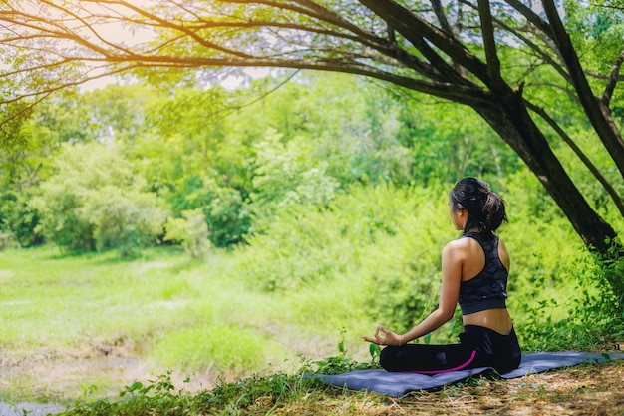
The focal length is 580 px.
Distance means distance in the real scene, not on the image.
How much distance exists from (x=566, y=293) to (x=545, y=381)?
5595 millimetres

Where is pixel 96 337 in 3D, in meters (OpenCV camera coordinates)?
(-2.89, 1.74, 7.73)

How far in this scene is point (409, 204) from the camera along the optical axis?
9.20 m

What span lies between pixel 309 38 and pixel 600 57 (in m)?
2.69

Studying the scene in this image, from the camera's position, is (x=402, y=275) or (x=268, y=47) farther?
(x=402, y=275)

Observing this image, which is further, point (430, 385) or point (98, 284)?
point (98, 284)

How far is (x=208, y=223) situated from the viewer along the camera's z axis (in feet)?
43.1

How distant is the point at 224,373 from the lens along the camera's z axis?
6.80m

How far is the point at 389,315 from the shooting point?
736 cm

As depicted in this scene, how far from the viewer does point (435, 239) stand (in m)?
7.25

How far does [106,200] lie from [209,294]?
2398mm

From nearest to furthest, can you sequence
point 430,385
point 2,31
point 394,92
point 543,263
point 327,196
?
point 430,385
point 2,31
point 394,92
point 543,263
point 327,196

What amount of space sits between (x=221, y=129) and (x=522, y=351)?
11.2 meters

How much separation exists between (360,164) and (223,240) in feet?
11.6

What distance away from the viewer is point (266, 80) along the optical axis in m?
7.16

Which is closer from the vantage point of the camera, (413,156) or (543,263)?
(543,263)

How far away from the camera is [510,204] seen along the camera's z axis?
35.0 feet

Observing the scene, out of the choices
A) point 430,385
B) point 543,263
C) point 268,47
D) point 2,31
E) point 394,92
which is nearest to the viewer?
point 430,385

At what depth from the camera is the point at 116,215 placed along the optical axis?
1009 cm

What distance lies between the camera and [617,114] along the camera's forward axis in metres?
8.36

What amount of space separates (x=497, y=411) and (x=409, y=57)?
9.02 ft

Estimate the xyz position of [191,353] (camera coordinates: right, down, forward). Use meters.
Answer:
(-1.47, 1.78, 7.06)

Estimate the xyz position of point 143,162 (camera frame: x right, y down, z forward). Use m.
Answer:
(-3.29, -0.89, 11.23)
